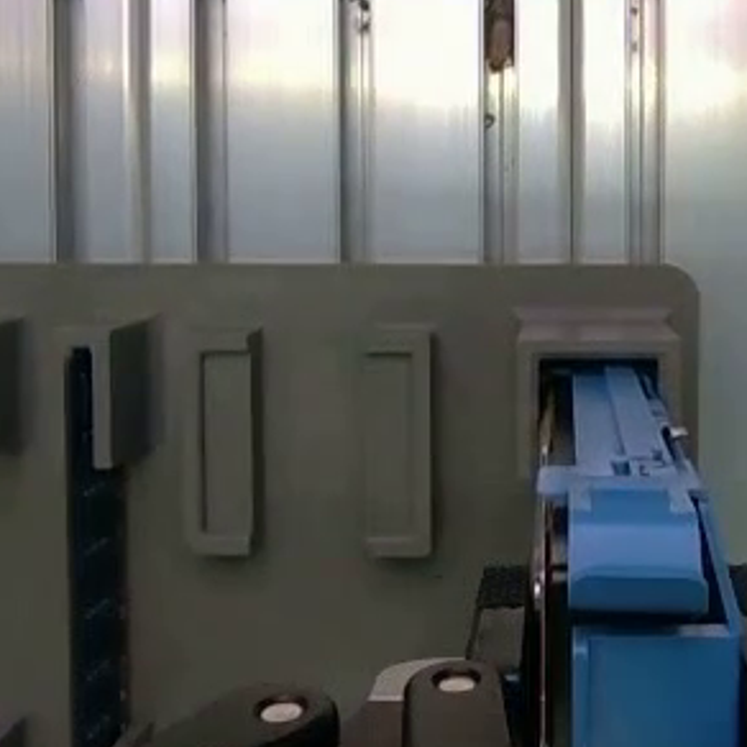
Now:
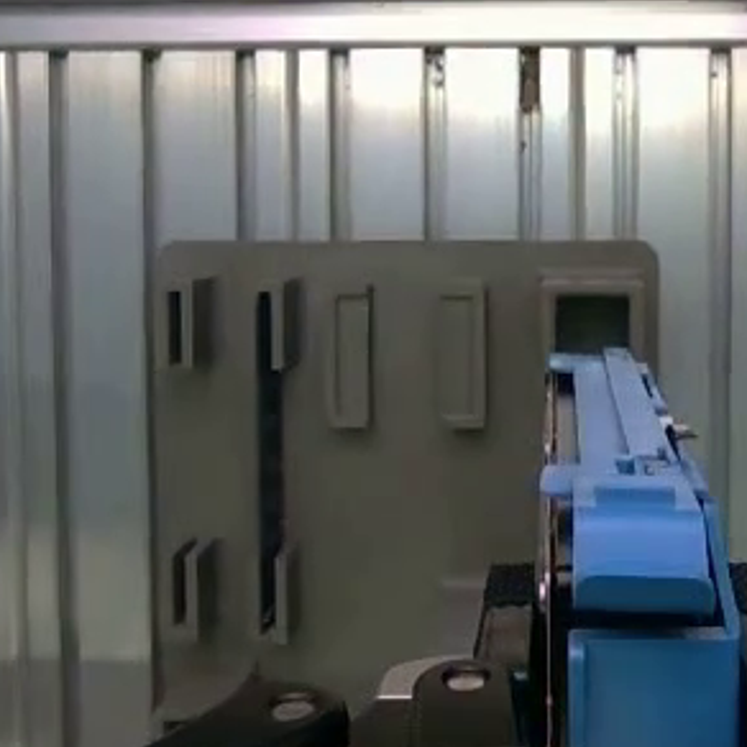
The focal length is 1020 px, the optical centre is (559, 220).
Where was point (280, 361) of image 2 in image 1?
[106, 456]
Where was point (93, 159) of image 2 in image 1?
out of view
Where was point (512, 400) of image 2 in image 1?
[474, 510]
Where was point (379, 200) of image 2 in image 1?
[272, 205]
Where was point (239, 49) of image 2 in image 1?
out of view
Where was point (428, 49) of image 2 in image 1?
out of view
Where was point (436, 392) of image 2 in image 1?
[355, 499]
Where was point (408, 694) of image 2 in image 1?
on the gripper
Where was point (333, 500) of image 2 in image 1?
[200, 661]
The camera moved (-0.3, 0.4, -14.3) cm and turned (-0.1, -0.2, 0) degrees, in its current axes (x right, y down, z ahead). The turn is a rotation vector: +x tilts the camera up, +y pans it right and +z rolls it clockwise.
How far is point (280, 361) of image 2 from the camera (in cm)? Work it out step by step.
In image 1: (106, 456)
Lens distortion: small
Without the rotation = (106, 456) rotated by (0.1, 0.2, 0) degrees = (110, 454)
Shift in x = 110 - 280 = -170 px
Pixels from centre = 110 - 559 = -449 px
Depth = (focal length * move right - pixels from centre * move ahead) / shift = (1020 * (-0.3) - (-449) * (-14.3)) / (-170) = (-306 - 6420.7) / (-170) = -6726.7 / (-170) = 39.6 cm
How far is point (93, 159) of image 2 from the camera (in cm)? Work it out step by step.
In image 1: out of view, so can't triangulate
Depth ≈ 42.1 cm
